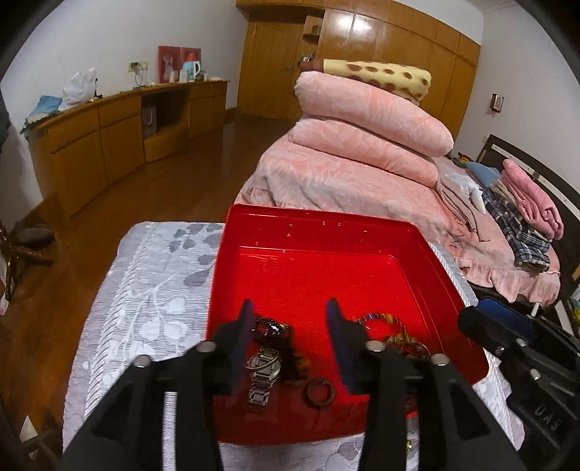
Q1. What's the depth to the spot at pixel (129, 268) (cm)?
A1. 22.2

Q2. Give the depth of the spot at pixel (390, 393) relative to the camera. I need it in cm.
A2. 5.0

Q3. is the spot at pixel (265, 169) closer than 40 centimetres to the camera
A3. Nope

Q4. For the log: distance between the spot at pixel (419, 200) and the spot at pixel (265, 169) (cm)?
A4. 54.2

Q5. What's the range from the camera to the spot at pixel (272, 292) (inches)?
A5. 9.6

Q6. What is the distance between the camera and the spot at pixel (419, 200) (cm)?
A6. 68.1

